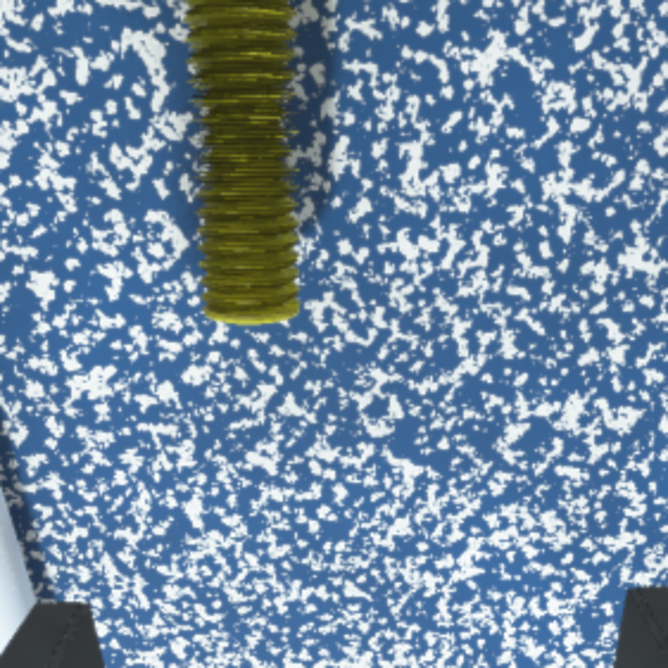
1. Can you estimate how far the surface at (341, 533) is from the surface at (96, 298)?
about 83 mm
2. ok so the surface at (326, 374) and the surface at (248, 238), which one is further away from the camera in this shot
the surface at (326, 374)
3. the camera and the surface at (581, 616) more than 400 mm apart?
no
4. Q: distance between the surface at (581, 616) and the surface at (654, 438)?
about 55 mm
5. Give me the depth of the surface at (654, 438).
about 164 mm
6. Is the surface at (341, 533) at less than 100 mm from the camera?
no
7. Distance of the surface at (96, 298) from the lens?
about 158 mm
